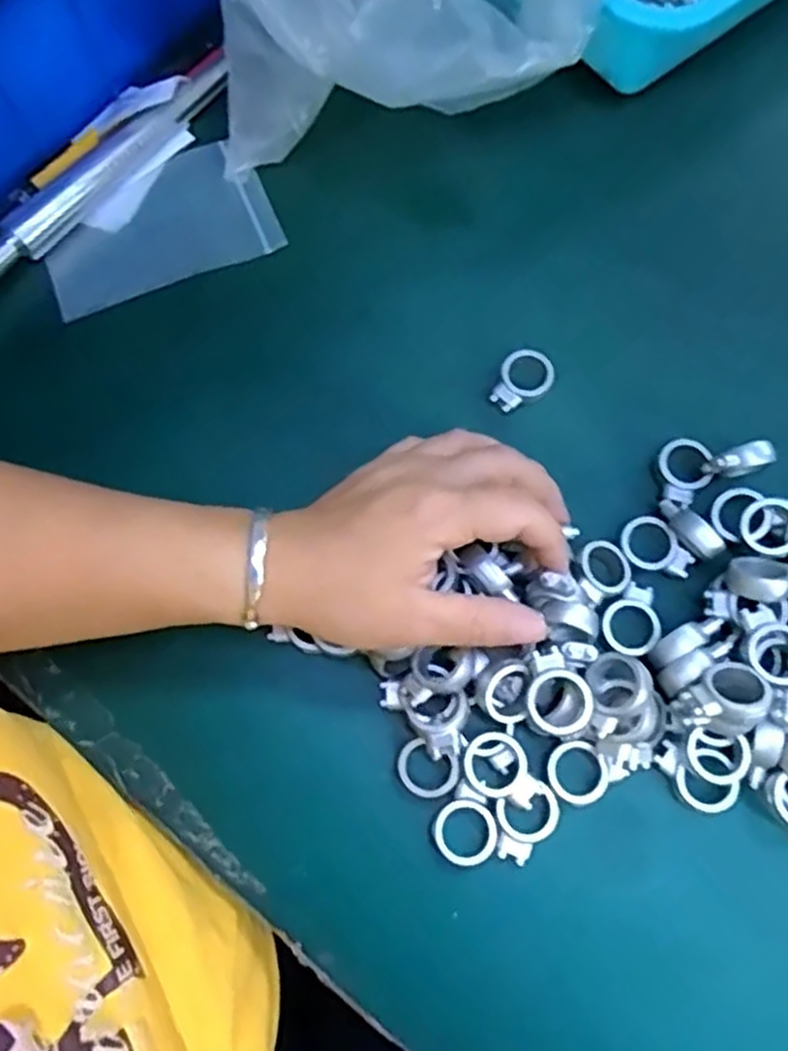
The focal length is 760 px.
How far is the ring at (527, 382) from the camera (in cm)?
38.0
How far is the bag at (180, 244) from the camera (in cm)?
42.2
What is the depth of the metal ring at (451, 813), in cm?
31.8
